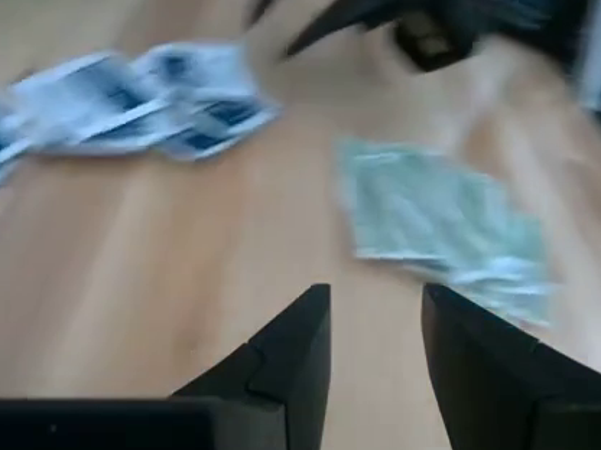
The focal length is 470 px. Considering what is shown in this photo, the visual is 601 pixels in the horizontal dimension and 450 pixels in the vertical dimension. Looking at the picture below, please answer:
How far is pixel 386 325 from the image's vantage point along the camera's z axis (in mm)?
183

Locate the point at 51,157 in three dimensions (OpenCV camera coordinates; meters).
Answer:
(-0.096, -0.026, 0.188)

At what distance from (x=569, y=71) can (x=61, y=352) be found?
21.75 inches

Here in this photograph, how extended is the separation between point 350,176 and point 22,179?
0.461 ft

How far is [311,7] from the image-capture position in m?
0.376

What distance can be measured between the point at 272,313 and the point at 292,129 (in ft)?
0.387

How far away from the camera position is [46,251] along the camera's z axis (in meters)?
0.160

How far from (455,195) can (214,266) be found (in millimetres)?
140

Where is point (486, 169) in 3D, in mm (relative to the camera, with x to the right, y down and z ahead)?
(120, -36, 293)

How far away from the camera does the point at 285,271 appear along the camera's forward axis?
18.6cm

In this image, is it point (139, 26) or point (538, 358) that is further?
point (139, 26)

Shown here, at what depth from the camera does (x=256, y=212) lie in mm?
203

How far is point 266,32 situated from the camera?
32.2 centimetres

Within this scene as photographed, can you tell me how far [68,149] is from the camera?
19.2 cm

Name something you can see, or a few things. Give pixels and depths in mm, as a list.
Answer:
- green strips [444,230]: 212 mm

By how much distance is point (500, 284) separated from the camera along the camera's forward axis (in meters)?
0.209

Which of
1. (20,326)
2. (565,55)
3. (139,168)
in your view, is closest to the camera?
(20,326)

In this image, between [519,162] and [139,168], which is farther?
[519,162]
